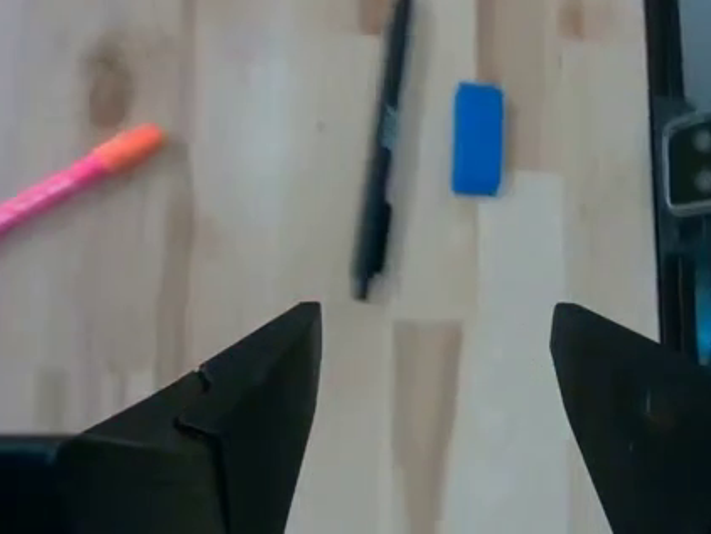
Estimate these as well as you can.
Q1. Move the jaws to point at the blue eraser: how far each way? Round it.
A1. 1 inch right, 1 inch up

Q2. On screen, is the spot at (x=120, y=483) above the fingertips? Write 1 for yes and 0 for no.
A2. 0

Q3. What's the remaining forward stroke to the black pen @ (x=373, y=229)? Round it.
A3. ~5 inches

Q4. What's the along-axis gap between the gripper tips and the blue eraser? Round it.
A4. ~6 inches

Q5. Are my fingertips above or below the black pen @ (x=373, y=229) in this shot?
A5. below

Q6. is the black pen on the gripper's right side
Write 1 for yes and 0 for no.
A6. 0

